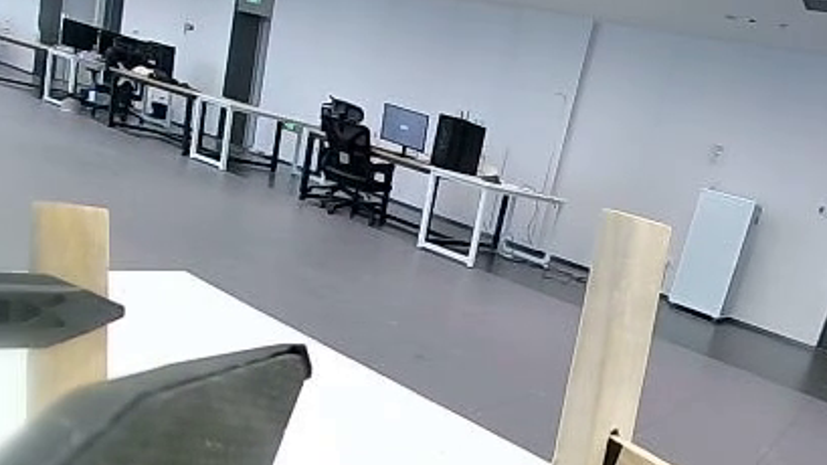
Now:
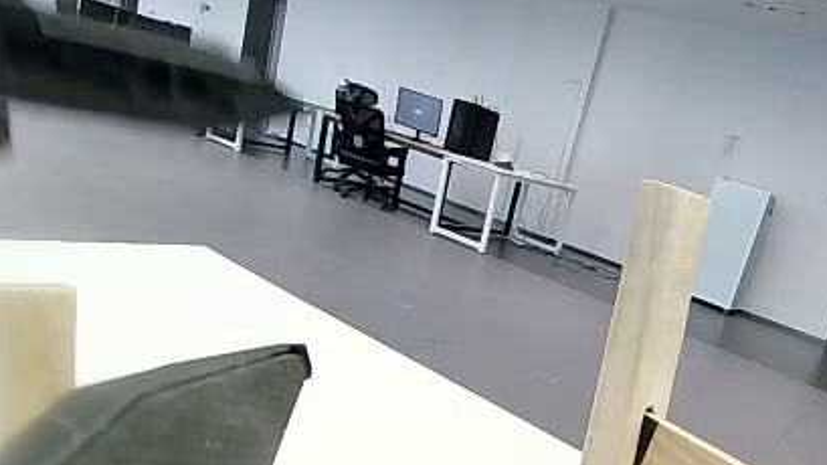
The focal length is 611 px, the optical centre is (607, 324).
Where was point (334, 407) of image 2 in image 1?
[313, 431]
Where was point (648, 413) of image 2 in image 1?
[612, 436]
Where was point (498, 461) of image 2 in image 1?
out of view
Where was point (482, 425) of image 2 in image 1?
[462, 445]
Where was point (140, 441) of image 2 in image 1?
on the gripper
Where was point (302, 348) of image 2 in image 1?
on the gripper
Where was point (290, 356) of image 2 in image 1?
on the gripper
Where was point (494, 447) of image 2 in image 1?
out of view
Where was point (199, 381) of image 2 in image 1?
on the gripper
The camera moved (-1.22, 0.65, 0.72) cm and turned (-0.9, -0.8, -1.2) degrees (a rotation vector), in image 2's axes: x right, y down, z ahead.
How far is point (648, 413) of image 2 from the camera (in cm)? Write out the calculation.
Match in image 1: (612, 436)
Lens distortion: small
Corrected for the turn = (612, 436) rotated by (0.9, 0.8, 1.2) degrees = (618, 426)
Parallax in x = 618 - 648 = -30 px
Pixels from centre = 618 - 607 = 11 px
Depth = (focal length * move right - pixels from centre * move ahead) / parallax = (611 * (-1.22) - 11 * 0.72) / (-30) = (-745.42 - 7.92) / (-30) = -753.34 / (-30) = 25.1 cm
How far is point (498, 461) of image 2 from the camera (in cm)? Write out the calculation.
Match in image 1: out of view, so can't triangulate
Depth by eye ≈ 47.9 cm
